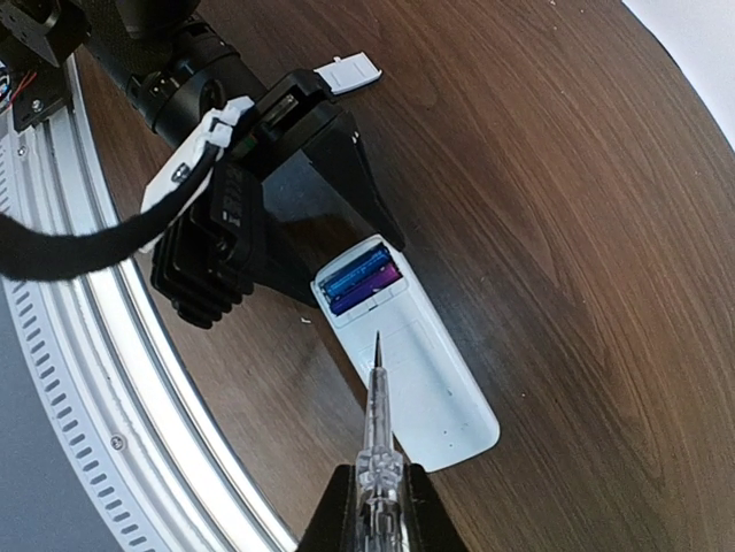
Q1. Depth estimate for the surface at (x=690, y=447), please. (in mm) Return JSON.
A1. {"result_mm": 276}

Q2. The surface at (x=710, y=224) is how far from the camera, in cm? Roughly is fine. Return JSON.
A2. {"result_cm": 33}

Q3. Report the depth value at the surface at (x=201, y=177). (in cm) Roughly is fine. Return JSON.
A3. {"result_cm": 10}

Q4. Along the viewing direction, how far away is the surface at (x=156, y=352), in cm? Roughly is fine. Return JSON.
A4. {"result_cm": 24}

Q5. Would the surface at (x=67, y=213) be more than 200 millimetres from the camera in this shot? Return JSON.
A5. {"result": true}

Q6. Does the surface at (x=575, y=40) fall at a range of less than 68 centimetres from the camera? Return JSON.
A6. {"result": true}

